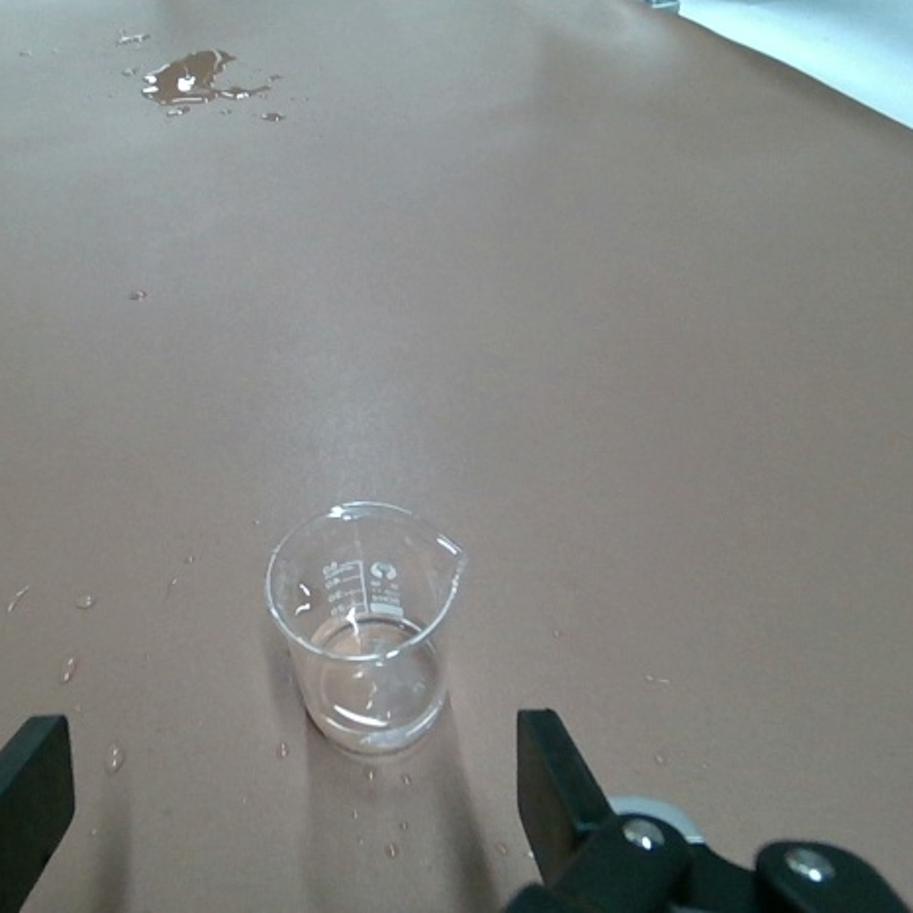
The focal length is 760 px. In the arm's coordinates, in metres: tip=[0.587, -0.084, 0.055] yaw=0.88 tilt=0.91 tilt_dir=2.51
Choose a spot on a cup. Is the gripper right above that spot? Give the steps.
Cup: pixel (363, 584)
Going straight down, the gripper lands at: (330, 829)
Error right in the picture: about 0.012 m
Error up in the picture: about 0.081 m
Picture right, in the arm's axes = (cos(yaw), sin(yaw)) = (cos(0.88), sin(0.88)) = (0.637, 0.771)
Picture up, in the arm's axes = (-sin(yaw), cos(yaw)) = (-0.771, 0.637)
Move = error right * picture right + error up * picture up = 0.012 * (0.637, 0.771) + 0.081 * (-0.771, 0.637) = (-0.055, 0.061) m
New position = tip + move = (0.587, -0.084) + (-0.055, 0.061) = (0.532, -0.023) m
Distance to move = sqrt((-0.055)^2 + 0.061^2) = 0.082 m
Lined up (within 0.02 m)? 0.082 >= 0.02, so no
